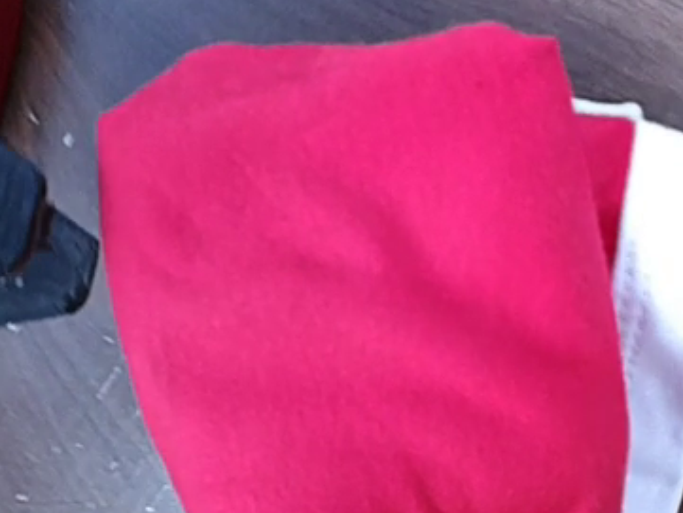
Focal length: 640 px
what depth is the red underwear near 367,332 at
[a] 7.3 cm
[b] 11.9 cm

a

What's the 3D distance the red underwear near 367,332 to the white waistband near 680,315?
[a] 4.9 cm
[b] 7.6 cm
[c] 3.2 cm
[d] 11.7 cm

a

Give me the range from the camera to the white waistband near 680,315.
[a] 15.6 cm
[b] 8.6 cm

b

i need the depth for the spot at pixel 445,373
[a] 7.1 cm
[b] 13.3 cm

a

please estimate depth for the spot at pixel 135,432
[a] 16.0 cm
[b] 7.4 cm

a

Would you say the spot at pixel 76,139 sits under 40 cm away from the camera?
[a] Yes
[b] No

a

